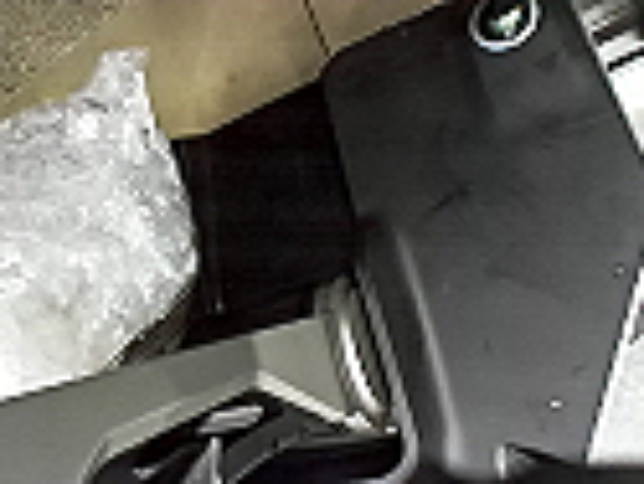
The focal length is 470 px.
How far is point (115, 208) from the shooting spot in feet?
1.035

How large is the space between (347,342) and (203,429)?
0.133 m

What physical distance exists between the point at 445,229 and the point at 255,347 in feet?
0.697

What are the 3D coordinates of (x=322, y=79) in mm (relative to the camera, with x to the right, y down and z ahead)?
(0, -171, 491)

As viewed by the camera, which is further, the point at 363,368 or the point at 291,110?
the point at 291,110

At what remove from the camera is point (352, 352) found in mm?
356

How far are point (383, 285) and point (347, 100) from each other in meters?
0.193

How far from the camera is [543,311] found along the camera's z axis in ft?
1.240

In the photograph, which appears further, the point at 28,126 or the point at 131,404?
the point at 28,126

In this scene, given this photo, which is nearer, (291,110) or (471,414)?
(471,414)

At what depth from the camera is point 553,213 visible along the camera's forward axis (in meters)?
0.386

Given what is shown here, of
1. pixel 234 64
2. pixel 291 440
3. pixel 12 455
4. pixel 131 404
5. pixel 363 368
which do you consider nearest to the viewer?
pixel 12 455

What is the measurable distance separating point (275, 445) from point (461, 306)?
19.8 cm

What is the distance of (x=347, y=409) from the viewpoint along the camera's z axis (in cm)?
34.0

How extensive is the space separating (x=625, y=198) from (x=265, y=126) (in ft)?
1.125

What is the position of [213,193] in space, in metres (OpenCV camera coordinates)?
(-0.126, -0.057, 0.537)

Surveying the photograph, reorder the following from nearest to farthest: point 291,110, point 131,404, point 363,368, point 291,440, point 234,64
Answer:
point 131,404 → point 291,440 → point 363,368 → point 291,110 → point 234,64

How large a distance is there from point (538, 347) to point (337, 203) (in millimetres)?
213

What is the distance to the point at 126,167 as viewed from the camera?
0.319 m

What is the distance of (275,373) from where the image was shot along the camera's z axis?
292mm

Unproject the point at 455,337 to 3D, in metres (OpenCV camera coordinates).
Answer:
(0.112, 0.080, 0.396)

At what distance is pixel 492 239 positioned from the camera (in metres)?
0.400

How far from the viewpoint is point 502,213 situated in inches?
15.75
